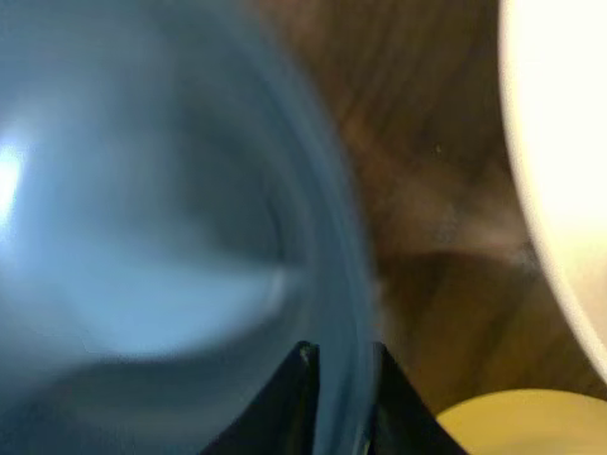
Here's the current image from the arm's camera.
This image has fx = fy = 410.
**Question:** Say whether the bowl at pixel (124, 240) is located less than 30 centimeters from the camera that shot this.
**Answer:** yep

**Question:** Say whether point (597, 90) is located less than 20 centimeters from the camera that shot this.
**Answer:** yep

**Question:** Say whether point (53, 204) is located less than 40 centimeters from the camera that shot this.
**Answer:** yep

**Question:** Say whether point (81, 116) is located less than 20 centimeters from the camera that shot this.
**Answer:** yep

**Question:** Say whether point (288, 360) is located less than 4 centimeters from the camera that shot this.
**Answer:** nope

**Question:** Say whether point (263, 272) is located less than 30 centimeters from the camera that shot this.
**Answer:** yep

